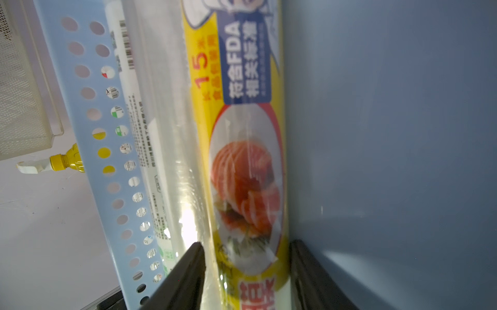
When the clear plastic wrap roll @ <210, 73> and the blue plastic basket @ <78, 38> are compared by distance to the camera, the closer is the clear plastic wrap roll.
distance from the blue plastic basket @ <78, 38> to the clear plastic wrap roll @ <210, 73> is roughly 133 mm
